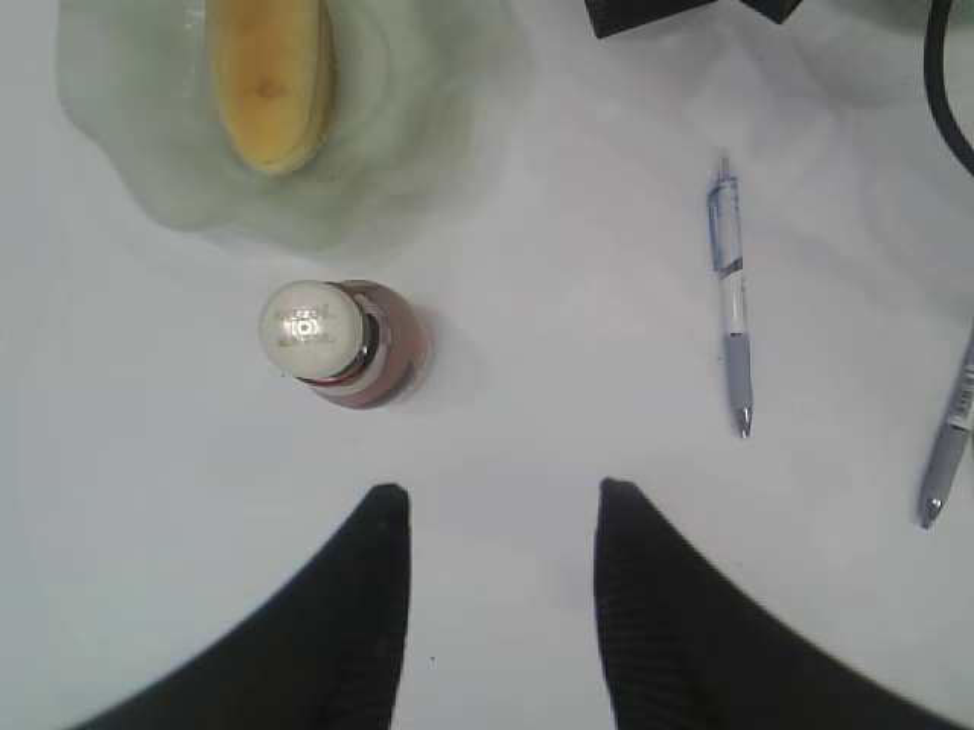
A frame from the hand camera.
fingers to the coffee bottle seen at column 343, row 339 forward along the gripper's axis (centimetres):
12.5
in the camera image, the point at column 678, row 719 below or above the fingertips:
below
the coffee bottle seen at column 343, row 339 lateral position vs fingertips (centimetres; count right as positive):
-5.0
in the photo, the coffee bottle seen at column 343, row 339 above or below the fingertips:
above
